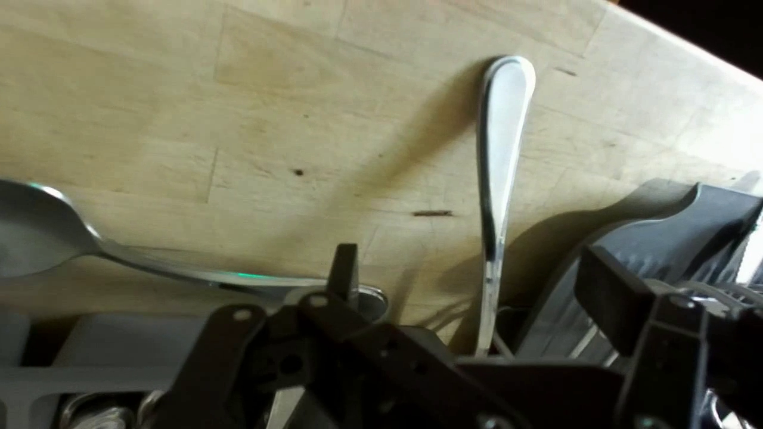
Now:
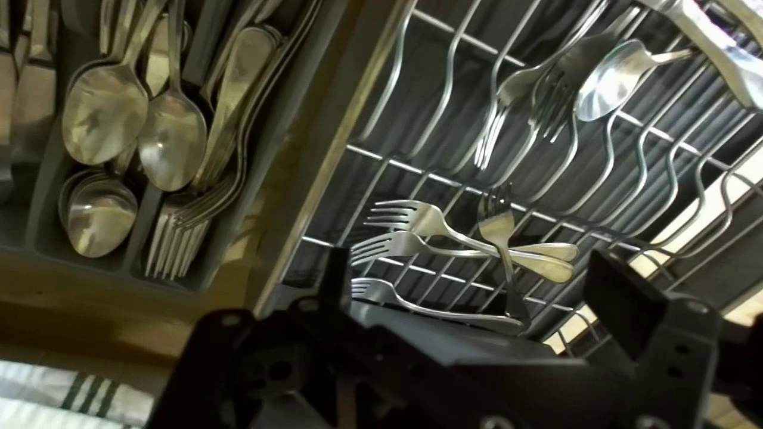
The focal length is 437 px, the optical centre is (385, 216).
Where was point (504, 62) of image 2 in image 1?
hidden
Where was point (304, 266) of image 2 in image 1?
out of view
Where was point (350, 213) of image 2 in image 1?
out of view
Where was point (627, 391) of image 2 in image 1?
on the gripper
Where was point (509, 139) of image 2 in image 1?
out of view
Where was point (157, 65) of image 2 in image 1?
out of view
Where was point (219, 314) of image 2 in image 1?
on the gripper
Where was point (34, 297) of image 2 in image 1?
out of view
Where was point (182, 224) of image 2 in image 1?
out of view
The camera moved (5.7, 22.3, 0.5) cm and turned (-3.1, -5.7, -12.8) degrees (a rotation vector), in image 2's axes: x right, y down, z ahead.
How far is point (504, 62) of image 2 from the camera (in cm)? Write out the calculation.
Match in image 1: hidden, so can't triangulate
Depth: about 25.5 cm
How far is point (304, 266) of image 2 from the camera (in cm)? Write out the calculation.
Match in image 1: out of view, so can't triangulate
Depth: about 34.9 cm
